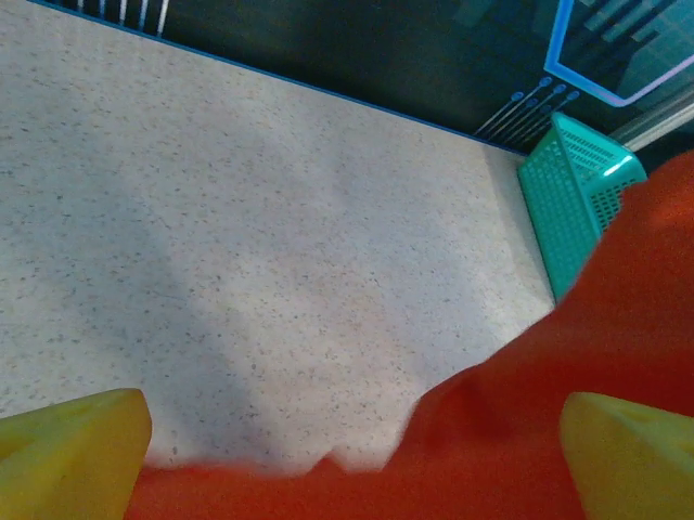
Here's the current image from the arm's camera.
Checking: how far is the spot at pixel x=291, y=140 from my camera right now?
19.1 inches
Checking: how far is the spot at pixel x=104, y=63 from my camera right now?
15.8 inches
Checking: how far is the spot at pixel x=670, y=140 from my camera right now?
28.7 inches
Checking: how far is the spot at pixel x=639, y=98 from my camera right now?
27.3 inches
